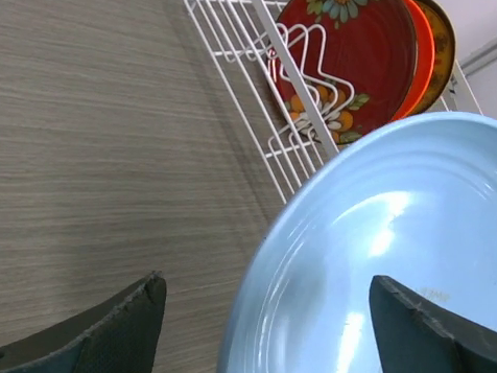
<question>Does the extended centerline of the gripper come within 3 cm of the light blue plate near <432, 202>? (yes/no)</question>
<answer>no</answer>
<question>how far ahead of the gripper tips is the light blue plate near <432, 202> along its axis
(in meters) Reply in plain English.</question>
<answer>The remaining forward travel before the fingers are even with the light blue plate near <432, 202> is 0.049 m.</answer>
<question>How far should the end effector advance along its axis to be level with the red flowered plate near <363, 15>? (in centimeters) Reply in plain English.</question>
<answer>The forward distance from the fingertips along the gripper's axis to the red flowered plate near <363, 15> is 32.0 cm.</answer>
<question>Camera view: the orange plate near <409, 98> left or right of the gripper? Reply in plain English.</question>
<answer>To center on the orange plate near <409, 98>, the arm must translate right.</answer>
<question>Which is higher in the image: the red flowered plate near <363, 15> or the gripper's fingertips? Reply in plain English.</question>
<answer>In the image, the red flowered plate near <363, 15> appears higher than the gripper's fingertips.</answer>
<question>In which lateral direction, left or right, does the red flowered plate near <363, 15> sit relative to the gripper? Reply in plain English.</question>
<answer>Measured against the claw, the red flowered plate near <363, 15> lies right.</answer>
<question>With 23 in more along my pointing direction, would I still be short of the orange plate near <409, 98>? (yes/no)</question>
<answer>no</answer>
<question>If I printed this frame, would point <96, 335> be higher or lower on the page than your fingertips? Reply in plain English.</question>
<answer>In the frame, point <96, 335> appears lower than the fingertips.</answer>
